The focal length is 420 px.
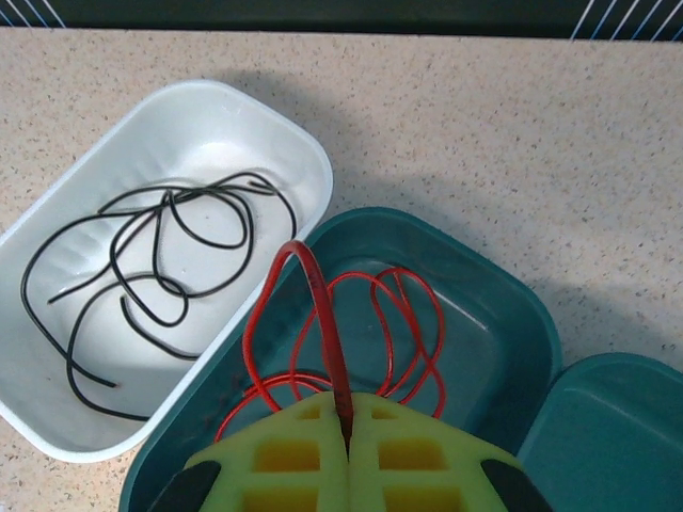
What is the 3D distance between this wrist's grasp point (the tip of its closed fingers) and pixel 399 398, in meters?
0.201

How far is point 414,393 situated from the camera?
27.6cm

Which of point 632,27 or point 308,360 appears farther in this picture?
point 632,27

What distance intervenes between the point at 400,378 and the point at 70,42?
44.3 centimetres

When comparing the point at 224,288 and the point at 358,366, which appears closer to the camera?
the point at 358,366

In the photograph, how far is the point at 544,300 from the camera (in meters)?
0.305

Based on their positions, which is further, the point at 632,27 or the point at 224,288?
the point at 632,27

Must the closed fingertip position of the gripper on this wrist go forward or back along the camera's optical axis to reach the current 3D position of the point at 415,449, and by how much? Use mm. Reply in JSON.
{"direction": "back", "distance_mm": 21}

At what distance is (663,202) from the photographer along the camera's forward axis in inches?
12.85

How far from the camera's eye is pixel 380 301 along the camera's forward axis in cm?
30.5

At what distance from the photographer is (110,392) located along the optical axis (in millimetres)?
292

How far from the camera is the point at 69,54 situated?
0.401 metres

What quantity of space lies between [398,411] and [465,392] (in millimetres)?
222

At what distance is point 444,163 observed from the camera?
34.6 centimetres

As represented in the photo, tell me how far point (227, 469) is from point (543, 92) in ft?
1.321

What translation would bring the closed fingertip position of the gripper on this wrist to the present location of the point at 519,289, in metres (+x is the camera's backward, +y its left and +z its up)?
(-0.148, -0.101, 0.018)

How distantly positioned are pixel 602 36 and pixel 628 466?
0.369 m

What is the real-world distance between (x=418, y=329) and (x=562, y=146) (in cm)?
20.0

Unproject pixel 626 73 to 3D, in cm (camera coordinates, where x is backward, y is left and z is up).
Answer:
(-36.9, -25.3, 16.7)

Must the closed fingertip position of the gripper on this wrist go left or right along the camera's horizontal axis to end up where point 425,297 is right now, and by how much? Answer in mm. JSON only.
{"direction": "right", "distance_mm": 58}

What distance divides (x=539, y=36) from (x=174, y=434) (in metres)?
0.449

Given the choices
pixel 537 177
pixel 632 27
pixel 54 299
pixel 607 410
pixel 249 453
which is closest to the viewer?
pixel 249 453

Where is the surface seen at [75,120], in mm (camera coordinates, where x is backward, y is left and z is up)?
(-376, 243, 128)

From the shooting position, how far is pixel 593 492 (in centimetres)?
25.8

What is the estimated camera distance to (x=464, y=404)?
279 millimetres

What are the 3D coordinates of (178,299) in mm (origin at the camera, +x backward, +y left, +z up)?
(-314, 124, -29)

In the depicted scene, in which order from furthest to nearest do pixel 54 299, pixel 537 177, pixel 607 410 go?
pixel 537 177 > pixel 54 299 > pixel 607 410
